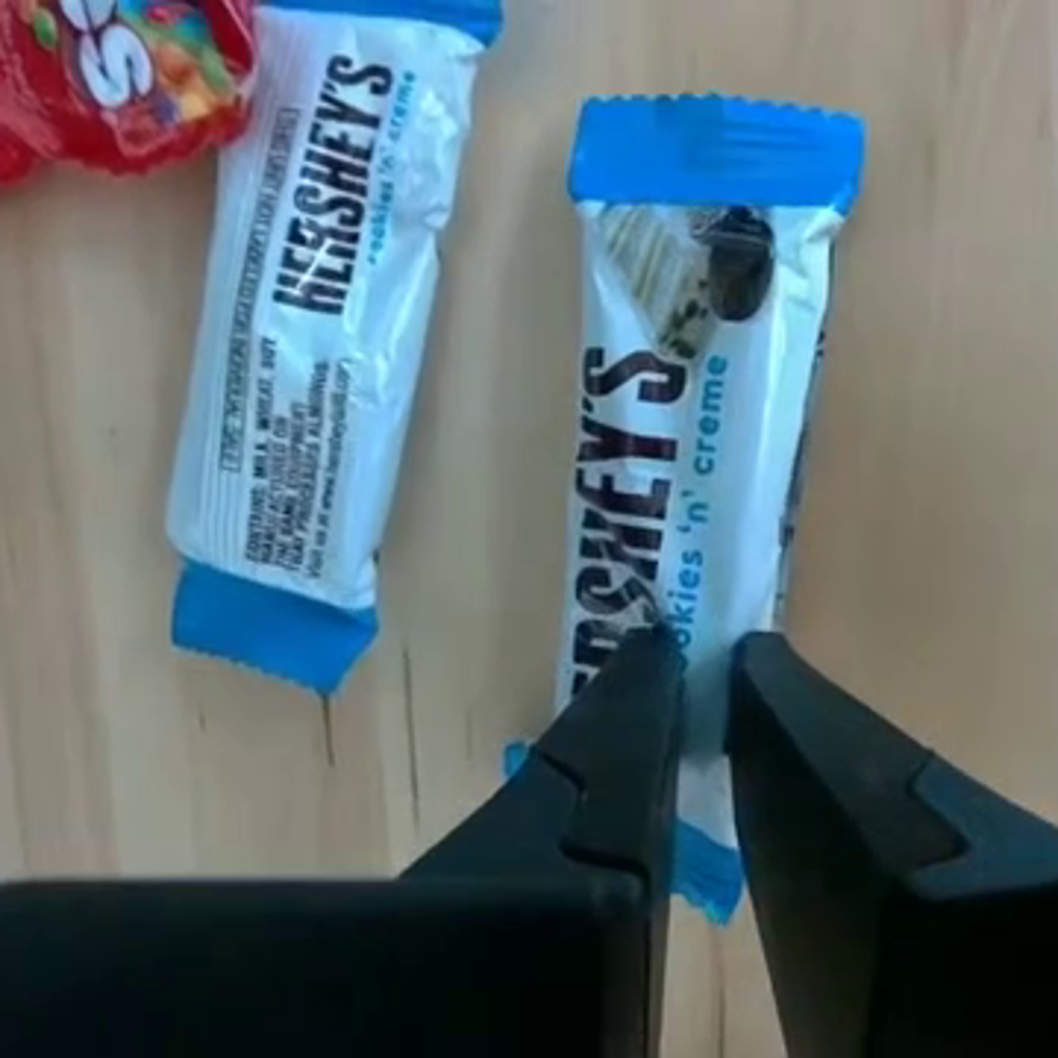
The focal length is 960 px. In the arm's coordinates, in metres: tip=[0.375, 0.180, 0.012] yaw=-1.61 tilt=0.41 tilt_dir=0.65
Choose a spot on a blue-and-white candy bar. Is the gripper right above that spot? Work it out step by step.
Blue-and-white candy bar: pixel (692, 442)
Going straight down, the gripper lands at: (739, 668)
Error right in the picture ≈ -0.002 m
Error up in the picture ≈ 0.028 m
Picture right, in the arm's axes = (cos(yaw), sin(yaw)) = (cos(-1.61), sin(-1.61)) = (-0.039, -0.999)
Picture up, in the arm's axes = (-sin(yaw), cos(yaw)) = (0.999, -0.039)
Move = error right * picture right + error up * picture up = -0.002 * (-0.039, -0.999) + 0.028 * (0.999, -0.039) = (0.028, 0.001) m
New position = tip + move = (0.375, 0.180) + (0.028, 0.001) = (0.403, 0.181) m
Length of the move = sqrt(0.028^2 + 0.001^2) = 0.028 m
Lined up (within 0.02 m)? 0.028 >= 0.02, so no
